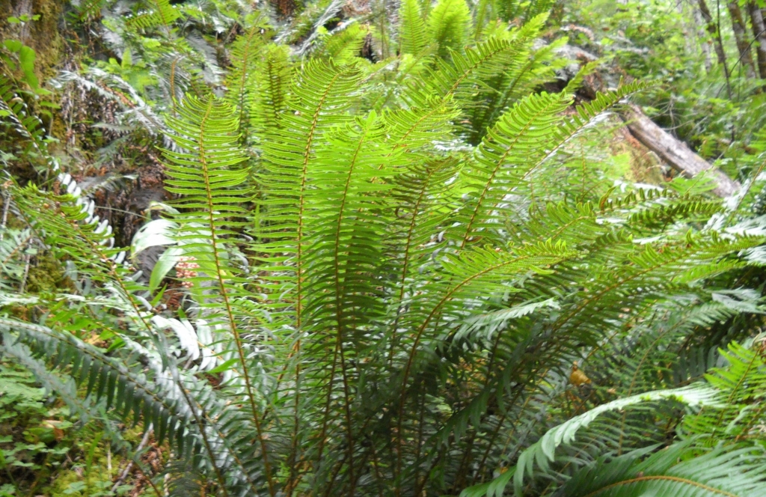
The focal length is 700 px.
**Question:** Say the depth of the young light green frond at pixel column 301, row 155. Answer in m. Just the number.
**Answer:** 1.45

